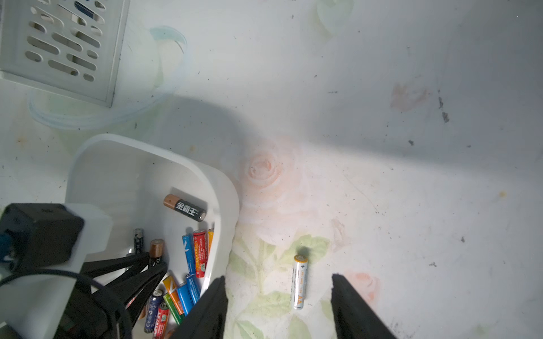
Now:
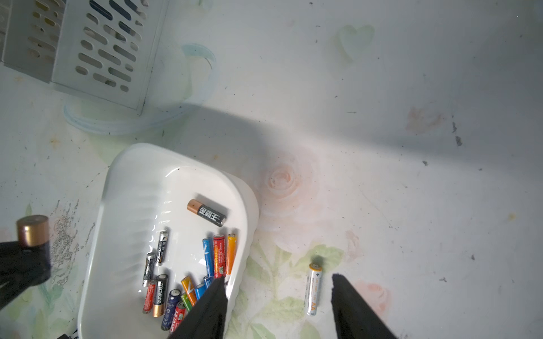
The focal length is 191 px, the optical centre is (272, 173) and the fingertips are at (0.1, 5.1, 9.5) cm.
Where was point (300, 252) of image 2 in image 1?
[285, 244]
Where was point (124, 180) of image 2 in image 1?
[90, 176]
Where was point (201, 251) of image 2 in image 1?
[182, 248]
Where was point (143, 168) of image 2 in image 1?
[111, 162]
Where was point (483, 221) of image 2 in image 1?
[473, 201]
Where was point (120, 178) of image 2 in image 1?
[86, 174]
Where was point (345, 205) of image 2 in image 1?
[329, 192]
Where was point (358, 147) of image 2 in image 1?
[340, 129]
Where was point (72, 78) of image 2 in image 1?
[23, 65]
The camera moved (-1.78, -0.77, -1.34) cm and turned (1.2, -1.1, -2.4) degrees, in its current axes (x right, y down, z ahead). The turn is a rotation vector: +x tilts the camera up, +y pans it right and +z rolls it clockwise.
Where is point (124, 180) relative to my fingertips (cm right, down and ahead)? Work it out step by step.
Same point in image 1: (90, 176)
Lens distortion: small
Corrected for the turn = (90, 176) rotated by (-1.2, 1.1, 2.4) degrees = (97, 172)
Disparity in x = 97 - 124 = -27 px
Pixels from centre = 97 - 272 = -175 px
Depth = (focal length * move right - pixels from centre * move ahead) / disparity = (191 * (-1.78) - (-175) * (-1.34)) / (-27) = (-339.98 - 234.5) / (-27) = -574.48 / (-27) = 21.3 cm
Right of the camera: about -16.7 cm
Down from the camera: about 0.6 cm
Offset = (right, down, depth) - fingertips = (-16.7, 0.6, 21.3) - (0.1, 5.1, 9.5) = (-16.8, -4.5, 11.8) cm
If I closed now, would that point be between the fingertips? no
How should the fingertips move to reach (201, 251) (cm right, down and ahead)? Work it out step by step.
Same point in image 1: (182, 248)
Lens distortion: small
Corrected for the turn = (182, 248) rotated by (-1.2, 1.1, 2.4) degrees = (183, 248)
Disparity in x = 183 - 201 = -18 px
Pixels from centre = 183 - 272 = -89 px
Depth = (focal length * move right - pixels from centre * move ahead) / disparity = (191 * (-1.78) - (-89) * (-1.34)) / (-18) = (-339.98 - 119.26) / (-18) = -459.24 / (-18) = 25.5 cm
Right of the camera: about -9.5 cm
Down from the camera: about 9.7 cm
Offset = (right, down, depth) - fingertips = (-9.5, 9.7, 25.5) - (0.1, 5.1, 9.5) = (-9.6, 4.6, 16.0) cm
If I closed now, would that point be between the fingertips? no
